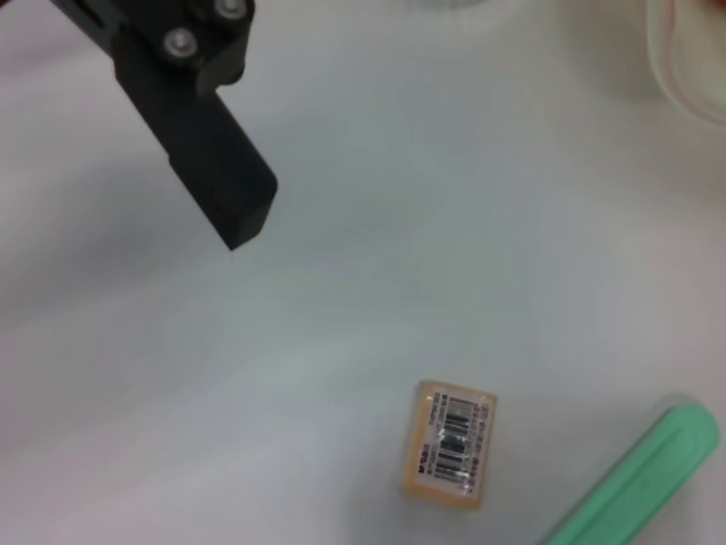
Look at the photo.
Prompt: Distance from camera to the spot at [310, 444]: does it exceed 14 in?
Response: No.

Prompt: How far does the spot at [602, 257] lie from the point of view of this shot, in inches? Digits only.
Response: 8.5

Prompt: If I'm looking through this camera, how far away is the spot at [190, 380], in inches? Digits only.
Response: 8.0

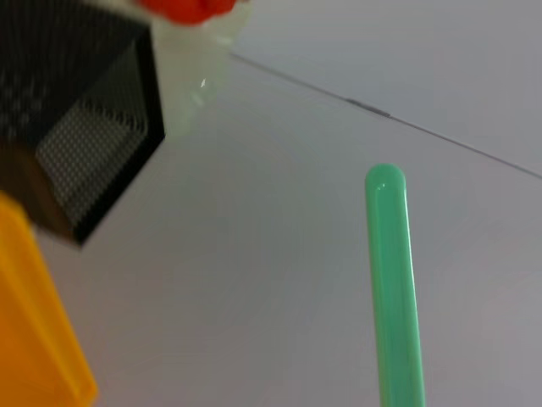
Prompt: Distance from camera to the spot at [209, 154]: does it exceed 41 in?
Response: No.

Prompt: How far does the spot at [275, 18] lie from the point of view of this shot, in inches? Digits only.
Response: 22.7

Prompt: If I'm looking through this camera, how far away is the spot at [503, 55], in inches? Digits only.
Response: 24.0

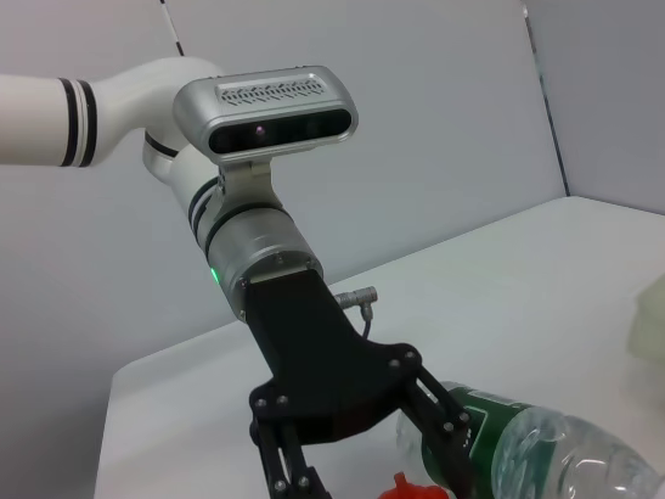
Prompt: Distance from camera to the spot at [471, 433]: does it exceed 10 in?
Response: Yes.

Prompt: How far does the spot at [165, 410] lie from the point of view of this shot, in inches? Digits only.
Response: 26.6

Prompt: If I'm looking through this camera, how far away is the spot at [638, 178], in inches? Digits only.
Response: 30.5

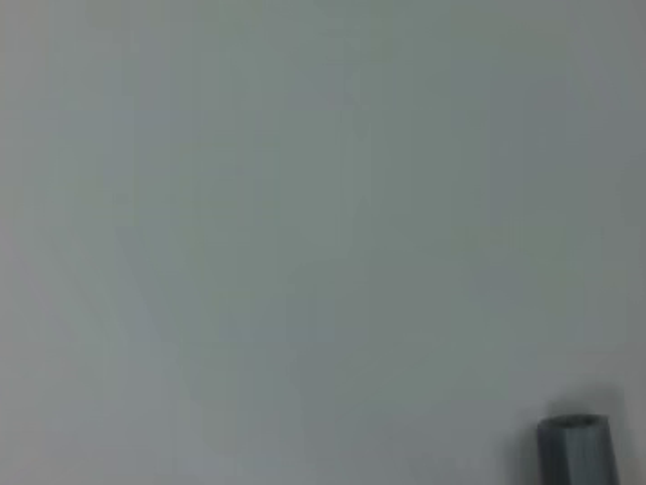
Prompt: Distance from camera to the spot at [109, 4]: does it exceed 3.2 in?
Response: Yes.

Prompt: How far does the spot at [427, 143] lie from the point of view of this shot, in inches? Digits only.
Response: 7.3

Prompt: If I'm looking through this camera, how far away is the spot at [590, 17], in inches? Digits only.
Response: 7.3

